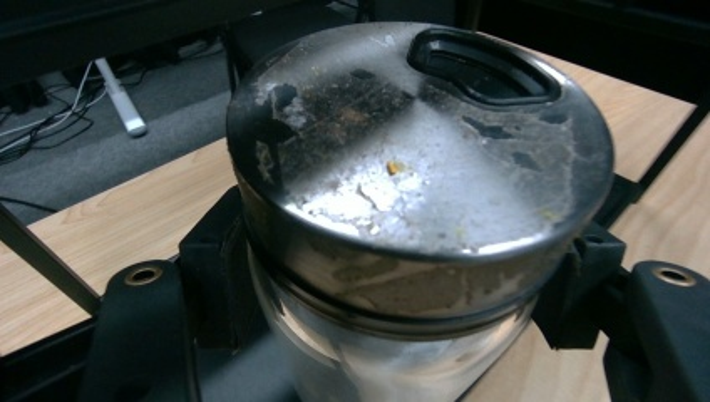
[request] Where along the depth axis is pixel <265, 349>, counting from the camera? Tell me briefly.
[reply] Pixel <265, 349> lies at roughly 20.8 centimeters from the camera.
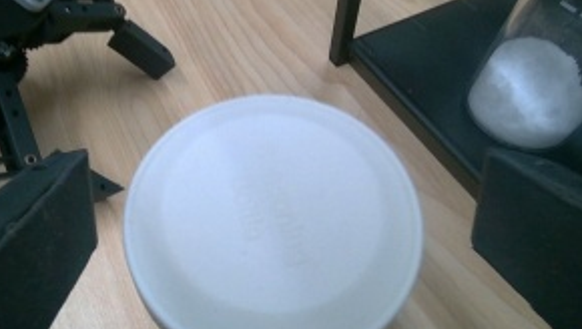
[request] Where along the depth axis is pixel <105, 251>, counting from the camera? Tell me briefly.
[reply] Pixel <105, 251> lies at roughly 20.6 centimeters from the camera.
